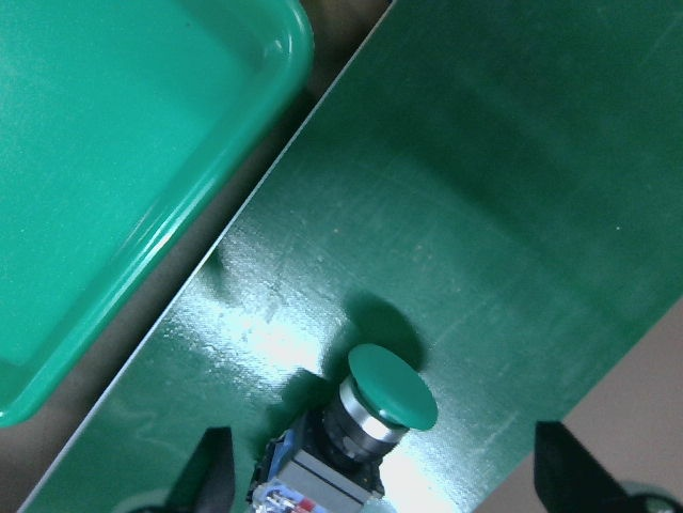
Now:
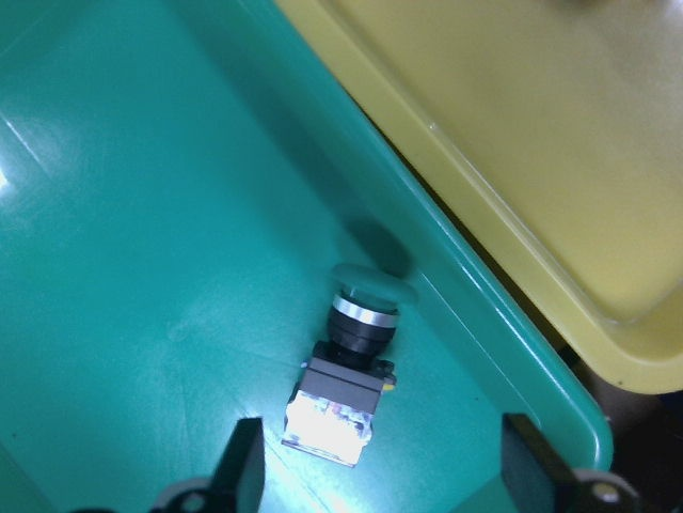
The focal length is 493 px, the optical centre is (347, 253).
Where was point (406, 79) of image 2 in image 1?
out of view
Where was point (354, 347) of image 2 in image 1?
moved
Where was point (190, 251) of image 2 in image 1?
out of view
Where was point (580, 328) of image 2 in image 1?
out of view
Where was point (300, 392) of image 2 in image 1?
moved
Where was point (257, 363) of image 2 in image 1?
out of view
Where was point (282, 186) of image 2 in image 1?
out of view
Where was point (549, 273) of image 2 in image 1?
out of view
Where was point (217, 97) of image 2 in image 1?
out of view
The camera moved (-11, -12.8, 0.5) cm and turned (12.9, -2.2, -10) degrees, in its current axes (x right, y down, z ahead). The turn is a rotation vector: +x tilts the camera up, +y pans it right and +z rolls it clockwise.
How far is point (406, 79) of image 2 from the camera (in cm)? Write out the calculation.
Same point in image 1: out of view, so can't triangulate
Estimated depth ≈ 22.7 cm
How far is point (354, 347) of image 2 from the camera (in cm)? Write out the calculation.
Same point in image 1: it moved, so can't triangulate
Estimated depth ≈ 20.5 cm
